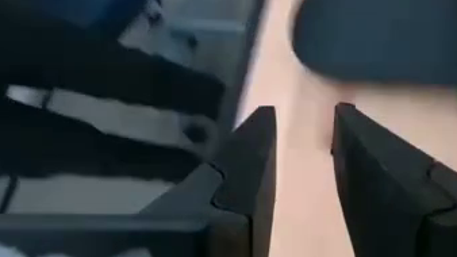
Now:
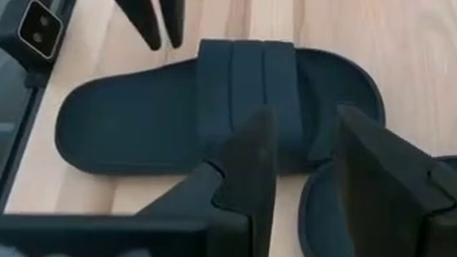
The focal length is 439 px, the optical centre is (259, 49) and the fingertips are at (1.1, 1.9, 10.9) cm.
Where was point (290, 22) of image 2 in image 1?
out of view
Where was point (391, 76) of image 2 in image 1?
out of view
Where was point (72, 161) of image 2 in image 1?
[313, 67]
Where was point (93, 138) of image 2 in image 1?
[333, 44]
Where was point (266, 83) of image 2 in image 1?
out of view
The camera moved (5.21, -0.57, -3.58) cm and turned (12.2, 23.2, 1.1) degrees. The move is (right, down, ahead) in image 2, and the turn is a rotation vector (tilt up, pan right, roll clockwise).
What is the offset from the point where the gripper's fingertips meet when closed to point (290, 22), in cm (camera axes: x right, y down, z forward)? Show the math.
In image 1: out of view, so can't triangulate
Estimated depth ≈ 37.3 cm
Right of the camera = (x − centre x) × depth / focal length = (290 − 259) × 37.3 / 439 = 2.6 cm
Down from the camera = (y − centre y) × depth / focal length = (22 − 49) × 37.3 / 439 = -2.3 cm
From the fingertips = (right, down, depth) − fingertips = (2.6, -2.3, 37.3) − (1.1, 1.9, 10.9) = (1.5, -4.2, 26.4) cm
Is that point where the fingertips would close? no
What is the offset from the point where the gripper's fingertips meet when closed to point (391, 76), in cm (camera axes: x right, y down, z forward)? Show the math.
In image 1: out of view, so can't triangulate
Estimated depth ≈ 32.6 cm
Right of the camera = (x − centre x) × depth / focal length = (391 − 259) × 32.6 / 439 = 9.8 cm
Down from the camera = (y − centre y) × depth / focal length = (76 − 49) × 32.6 / 439 = 2.0 cm
From the fingertips = (right, down, depth) − fingertips = (9.8, 2.0, 32.6) − (1.1, 1.9, 10.9) = (8.7, 0.1, 21.7) cm
Is that point where the fingertips would close? no
